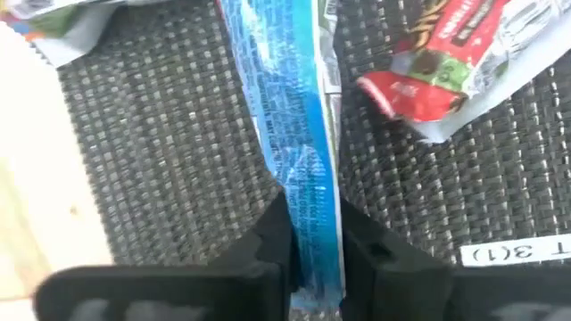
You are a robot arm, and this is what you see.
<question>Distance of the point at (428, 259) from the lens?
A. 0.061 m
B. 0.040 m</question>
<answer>A</answer>
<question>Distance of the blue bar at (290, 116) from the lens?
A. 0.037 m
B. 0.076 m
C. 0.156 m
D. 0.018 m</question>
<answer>B</answer>
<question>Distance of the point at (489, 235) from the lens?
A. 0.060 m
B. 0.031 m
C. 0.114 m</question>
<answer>C</answer>
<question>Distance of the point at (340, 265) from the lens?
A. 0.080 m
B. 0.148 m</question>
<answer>A</answer>
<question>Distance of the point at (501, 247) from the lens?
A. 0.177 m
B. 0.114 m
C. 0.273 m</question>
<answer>B</answer>
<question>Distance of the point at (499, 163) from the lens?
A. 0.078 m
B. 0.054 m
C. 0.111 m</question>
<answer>C</answer>
